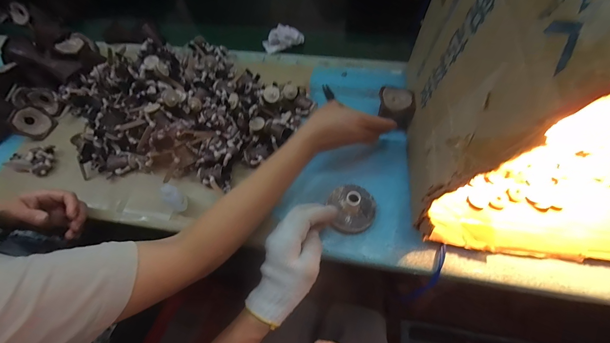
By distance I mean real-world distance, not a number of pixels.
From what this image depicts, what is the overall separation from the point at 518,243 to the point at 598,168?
0.197 m

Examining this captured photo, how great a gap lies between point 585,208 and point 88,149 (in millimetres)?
803

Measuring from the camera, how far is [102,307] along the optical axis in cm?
27.4

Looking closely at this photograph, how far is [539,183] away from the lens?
0.423 meters

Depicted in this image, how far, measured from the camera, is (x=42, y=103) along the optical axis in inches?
22.02

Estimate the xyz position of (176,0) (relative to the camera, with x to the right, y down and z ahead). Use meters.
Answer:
(-0.407, -0.541, 0.868)

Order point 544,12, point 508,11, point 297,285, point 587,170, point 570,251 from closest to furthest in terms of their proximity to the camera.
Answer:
point 544,12
point 508,11
point 297,285
point 570,251
point 587,170

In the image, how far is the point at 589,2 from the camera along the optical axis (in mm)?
182

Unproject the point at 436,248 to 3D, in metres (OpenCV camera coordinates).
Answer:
(0.193, 0.113, 0.403)

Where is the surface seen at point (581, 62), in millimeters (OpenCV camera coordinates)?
(179, -70, 177)

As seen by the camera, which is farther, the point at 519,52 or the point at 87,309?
the point at 87,309

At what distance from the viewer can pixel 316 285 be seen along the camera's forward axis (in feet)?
1.934

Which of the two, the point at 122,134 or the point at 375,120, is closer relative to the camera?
the point at 375,120

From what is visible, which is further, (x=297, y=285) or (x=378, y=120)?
(x=378, y=120)

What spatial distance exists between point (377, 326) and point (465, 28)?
49.5 centimetres

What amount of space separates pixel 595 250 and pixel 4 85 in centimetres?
105.1

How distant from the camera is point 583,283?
0.373m

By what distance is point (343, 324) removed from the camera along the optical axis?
513 mm

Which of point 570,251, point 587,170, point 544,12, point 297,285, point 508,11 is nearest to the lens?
point 544,12

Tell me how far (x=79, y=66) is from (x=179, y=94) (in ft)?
0.839

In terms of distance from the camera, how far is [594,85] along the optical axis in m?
0.165

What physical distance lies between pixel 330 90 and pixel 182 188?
13.52 inches

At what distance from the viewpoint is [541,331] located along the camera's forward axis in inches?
30.39
